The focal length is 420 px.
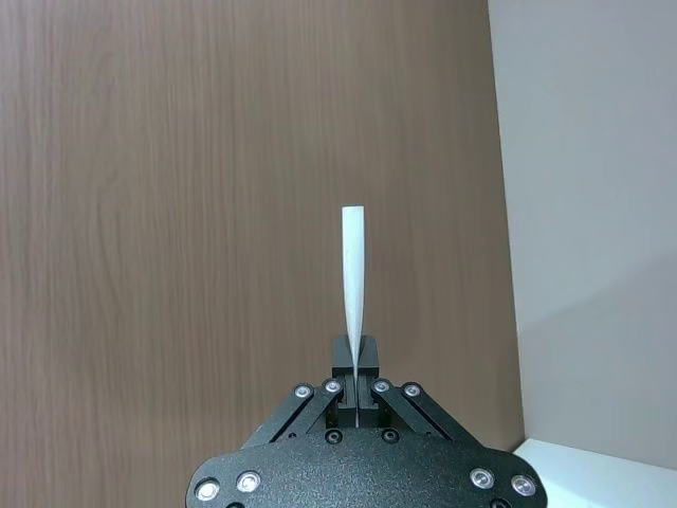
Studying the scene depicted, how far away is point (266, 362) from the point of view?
34.1 centimetres

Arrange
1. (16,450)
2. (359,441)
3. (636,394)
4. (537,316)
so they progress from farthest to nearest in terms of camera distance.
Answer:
1. (537,316)
2. (636,394)
3. (16,450)
4. (359,441)

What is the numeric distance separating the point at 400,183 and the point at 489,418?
0.394 metres

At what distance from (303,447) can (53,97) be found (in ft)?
0.821

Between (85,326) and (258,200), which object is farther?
(258,200)

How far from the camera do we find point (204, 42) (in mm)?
317

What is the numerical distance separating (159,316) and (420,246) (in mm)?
329

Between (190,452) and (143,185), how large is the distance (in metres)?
0.187

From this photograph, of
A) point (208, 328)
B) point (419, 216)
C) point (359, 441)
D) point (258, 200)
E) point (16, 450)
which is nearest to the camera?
point (359, 441)

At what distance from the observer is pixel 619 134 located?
1.862 ft

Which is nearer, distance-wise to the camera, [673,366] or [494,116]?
[673,366]

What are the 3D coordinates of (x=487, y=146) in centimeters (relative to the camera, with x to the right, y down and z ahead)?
(24.2, -17.7, 67.0)

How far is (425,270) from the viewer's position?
522 mm

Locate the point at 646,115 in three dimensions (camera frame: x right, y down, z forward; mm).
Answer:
(407, -184, 542)

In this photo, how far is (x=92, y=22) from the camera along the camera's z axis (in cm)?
26.2

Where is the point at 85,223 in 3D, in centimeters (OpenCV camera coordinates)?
(-15.4, -2.0, 25.1)

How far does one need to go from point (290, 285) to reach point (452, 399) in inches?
12.72

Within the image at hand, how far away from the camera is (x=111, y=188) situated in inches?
10.38

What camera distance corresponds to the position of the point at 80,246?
0.816ft

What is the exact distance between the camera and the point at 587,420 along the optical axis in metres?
0.636

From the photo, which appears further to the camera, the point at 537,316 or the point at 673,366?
the point at 537,316

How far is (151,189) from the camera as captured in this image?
282mm

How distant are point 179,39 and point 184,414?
270mm
